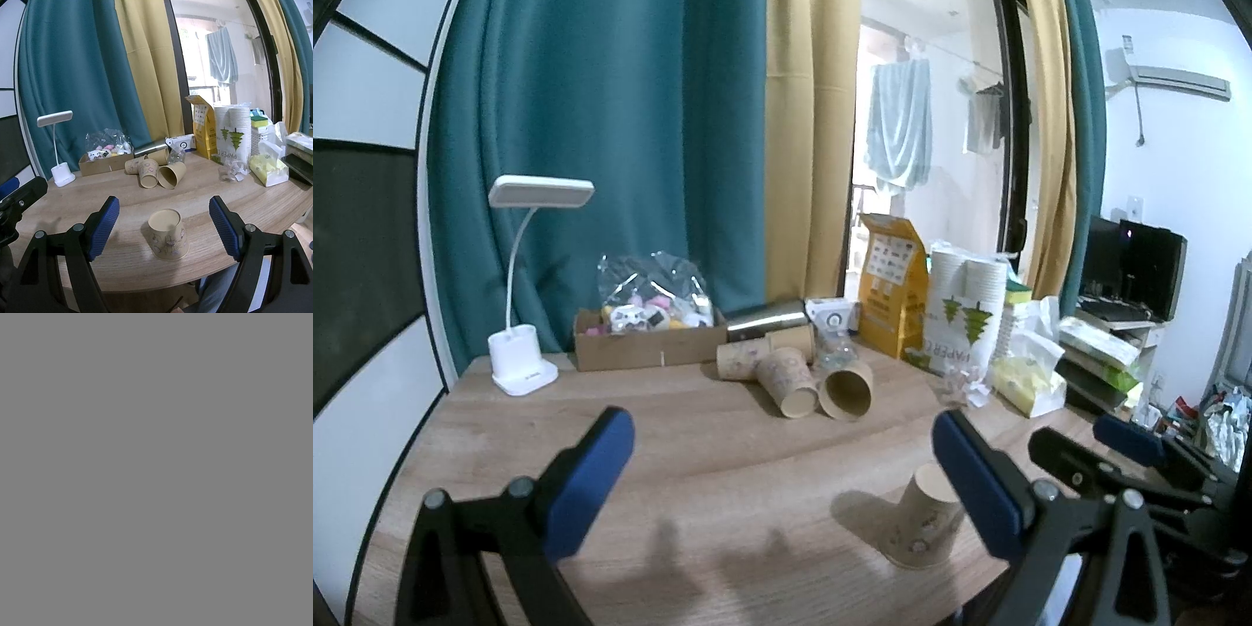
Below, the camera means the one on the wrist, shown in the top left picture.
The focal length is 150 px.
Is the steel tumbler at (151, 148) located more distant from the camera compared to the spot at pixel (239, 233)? Yes
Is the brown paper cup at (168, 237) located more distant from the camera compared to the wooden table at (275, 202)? No
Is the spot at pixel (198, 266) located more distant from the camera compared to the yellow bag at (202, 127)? No
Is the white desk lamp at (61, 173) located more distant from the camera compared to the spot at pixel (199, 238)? Yes
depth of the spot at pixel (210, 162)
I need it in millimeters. 551 millimeters
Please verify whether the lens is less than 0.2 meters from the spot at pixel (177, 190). No
